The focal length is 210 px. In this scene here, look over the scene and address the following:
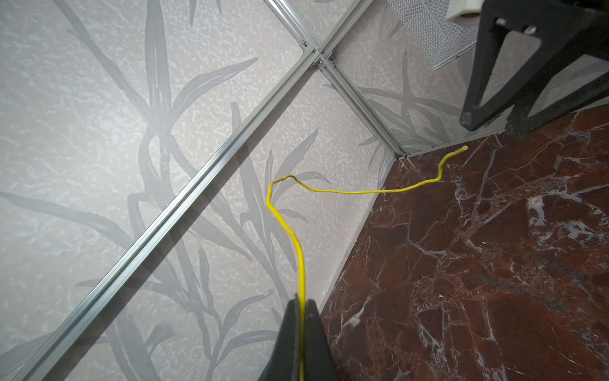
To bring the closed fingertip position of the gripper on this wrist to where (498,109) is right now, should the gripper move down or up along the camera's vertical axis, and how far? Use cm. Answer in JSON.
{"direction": "up", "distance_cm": 10.3}

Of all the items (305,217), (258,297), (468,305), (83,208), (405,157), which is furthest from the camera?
(405,157)

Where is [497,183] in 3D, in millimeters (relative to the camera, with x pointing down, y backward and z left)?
(-10, -376, -341)

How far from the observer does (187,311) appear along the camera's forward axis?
16.63 inches

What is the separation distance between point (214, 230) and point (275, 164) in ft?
0.663

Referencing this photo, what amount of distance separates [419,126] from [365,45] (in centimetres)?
25.8

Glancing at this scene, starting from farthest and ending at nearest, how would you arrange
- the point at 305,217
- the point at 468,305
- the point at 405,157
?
the point at 405,157
the point at 305,217
the point at 468,305

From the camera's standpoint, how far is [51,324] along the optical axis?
1.107ft

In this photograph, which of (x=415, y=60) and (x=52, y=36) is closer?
(x=52, y=36)

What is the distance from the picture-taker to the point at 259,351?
473 mm

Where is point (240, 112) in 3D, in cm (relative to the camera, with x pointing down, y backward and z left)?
(-17.1, -51.0, 15.1)

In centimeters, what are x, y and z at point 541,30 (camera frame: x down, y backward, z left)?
(-8.5, -12.1, -13.5)

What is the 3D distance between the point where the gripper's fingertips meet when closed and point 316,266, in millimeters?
485

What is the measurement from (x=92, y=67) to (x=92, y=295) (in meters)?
0.372

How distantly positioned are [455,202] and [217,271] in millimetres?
500

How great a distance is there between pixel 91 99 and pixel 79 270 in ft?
0.920

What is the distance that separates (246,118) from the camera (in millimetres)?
471

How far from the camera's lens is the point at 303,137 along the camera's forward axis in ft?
1.914

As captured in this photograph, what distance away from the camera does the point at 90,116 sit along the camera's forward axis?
38.4 cm

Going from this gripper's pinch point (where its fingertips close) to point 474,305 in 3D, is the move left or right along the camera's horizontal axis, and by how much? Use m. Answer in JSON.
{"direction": "right", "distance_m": 0.236}

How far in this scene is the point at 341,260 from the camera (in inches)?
23.33

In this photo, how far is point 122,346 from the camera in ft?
1.223

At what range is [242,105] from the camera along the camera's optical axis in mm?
514

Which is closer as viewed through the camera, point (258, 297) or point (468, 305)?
point (468, 305)

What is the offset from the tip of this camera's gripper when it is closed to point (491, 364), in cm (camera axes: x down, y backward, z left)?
(13.9, -15.4, -22.0)

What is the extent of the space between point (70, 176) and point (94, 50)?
22.2 cm

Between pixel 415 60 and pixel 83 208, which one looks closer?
pixel 83 208
